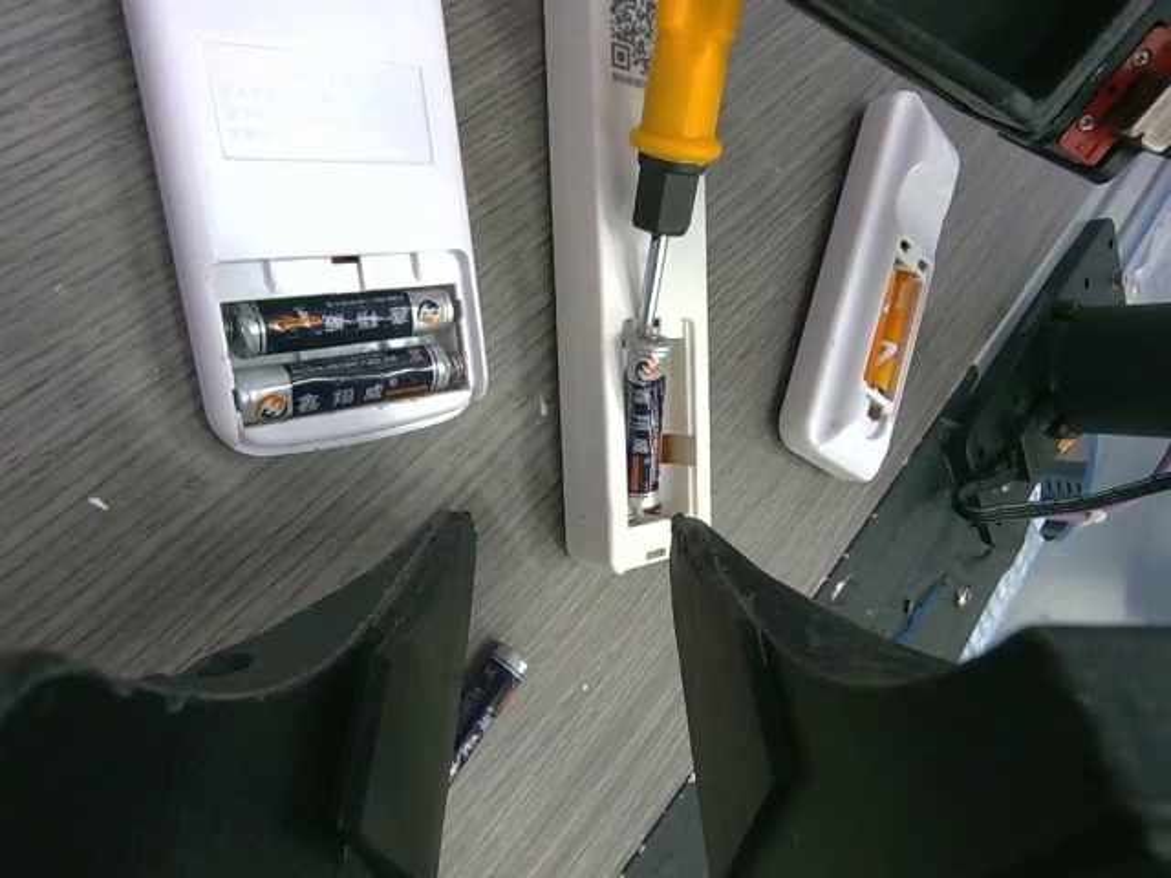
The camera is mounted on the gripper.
<question>A person stands across from the camera looking straight at it. To that person, is the QR label near [628, 68] on the right or left side of the battery near [282, 324]?
1. right
2. left</question>
<answer>2</answer>
<question>Looking from the camera, where would a wedge on the battery near [282, 324] stop it from drifting sideways into the QR label near [628, 68], right or left?
1. left
2. right</question>
<answer>2</answer>
